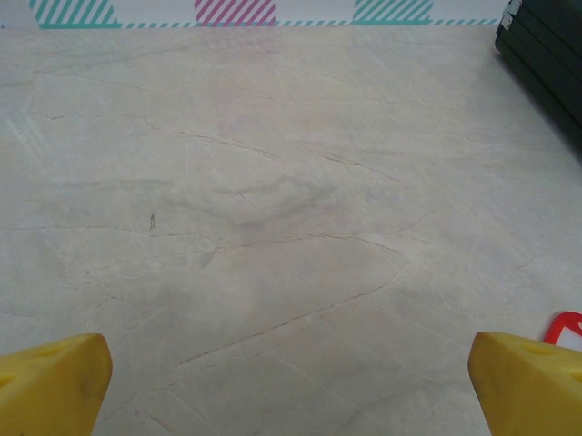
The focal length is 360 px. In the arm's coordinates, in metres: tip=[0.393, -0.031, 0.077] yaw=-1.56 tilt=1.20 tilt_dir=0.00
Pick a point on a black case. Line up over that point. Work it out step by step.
Black case: at (538, 41)
Going straight down, the gripper lands at: (284, 415)
Gap right in the image ≈ 0.191 m
Gap up in the image ≈ 0.241 m
Image right, in the arm's axes = (cos(yaw), sin(yaw)) = (cos(-1.56), sin(-1.56)) = (0.011, -1.000)
Image up, in the arm's axes = (-sin(yaw), cos(yaw)) = (1.000, 0.011)
Move = gap right * image right + gap up * image up = 0.191 * (0.011, -1.000) + 0.241 * (1.000, 0.011) = (0.243, -0.188) m
New position = tip + move = (0.393, -0.031) + (0.243, -0.188) = (0.636, -0.219) m
Distance to move = sqrt(0.243^2 + (-0.188)^2) = 0.307 m
Lined up before moving (within 0.02 m)? 0.307 >= 0.02, so no
